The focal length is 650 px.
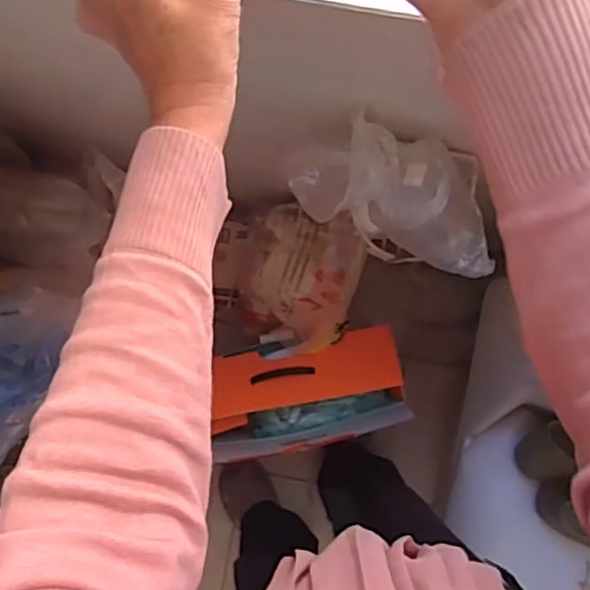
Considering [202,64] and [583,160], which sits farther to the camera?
[202,64]

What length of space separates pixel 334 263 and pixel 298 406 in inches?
9.86

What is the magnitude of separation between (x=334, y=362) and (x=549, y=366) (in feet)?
2.589

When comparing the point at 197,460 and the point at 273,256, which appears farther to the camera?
the point at 273,256

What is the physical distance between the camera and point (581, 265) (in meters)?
0.268

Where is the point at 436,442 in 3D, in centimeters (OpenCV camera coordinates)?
(32.3, 33.8, 148.2)

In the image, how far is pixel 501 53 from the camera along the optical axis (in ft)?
0.828

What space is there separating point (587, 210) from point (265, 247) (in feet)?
2.790

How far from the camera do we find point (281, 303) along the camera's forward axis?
1.052m

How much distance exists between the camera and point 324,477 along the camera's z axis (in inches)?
50.01

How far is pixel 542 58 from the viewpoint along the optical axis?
24.4 cm

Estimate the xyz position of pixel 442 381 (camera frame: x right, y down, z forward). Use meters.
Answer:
(0.337, 0.196, 1.473)

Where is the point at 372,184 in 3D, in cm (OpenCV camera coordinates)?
(7.4, -10.7, 62.1)

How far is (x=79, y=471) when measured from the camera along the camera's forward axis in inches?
11.52

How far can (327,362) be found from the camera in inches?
42.83

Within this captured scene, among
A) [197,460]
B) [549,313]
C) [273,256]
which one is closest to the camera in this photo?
[549,313]

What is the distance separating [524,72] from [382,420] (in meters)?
0.807

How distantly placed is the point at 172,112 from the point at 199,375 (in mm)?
144

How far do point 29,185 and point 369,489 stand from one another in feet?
2.588

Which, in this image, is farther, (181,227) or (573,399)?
(181,227)

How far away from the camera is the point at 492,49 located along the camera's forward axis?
25.4cm

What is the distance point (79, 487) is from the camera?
0.289 meters

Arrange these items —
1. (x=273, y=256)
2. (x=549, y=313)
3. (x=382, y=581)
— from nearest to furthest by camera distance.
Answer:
(x=549, y=313)
(x=382, y=581)
(x=273, y=256)
